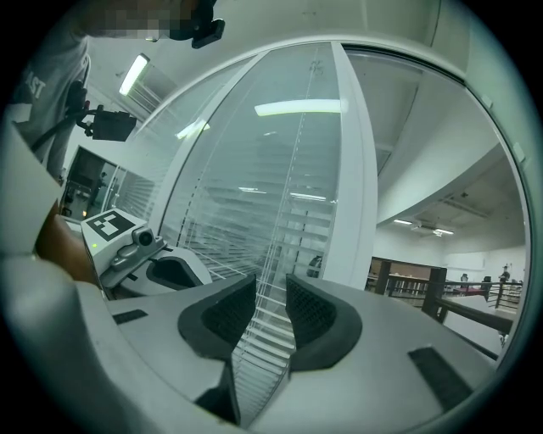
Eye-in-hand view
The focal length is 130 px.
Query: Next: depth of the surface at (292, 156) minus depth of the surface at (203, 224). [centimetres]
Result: -4.0
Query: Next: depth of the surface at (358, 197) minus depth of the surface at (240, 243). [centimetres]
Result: -7.8
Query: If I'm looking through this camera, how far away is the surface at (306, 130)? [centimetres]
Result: 24.8
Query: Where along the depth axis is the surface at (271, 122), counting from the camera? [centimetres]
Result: 29.3
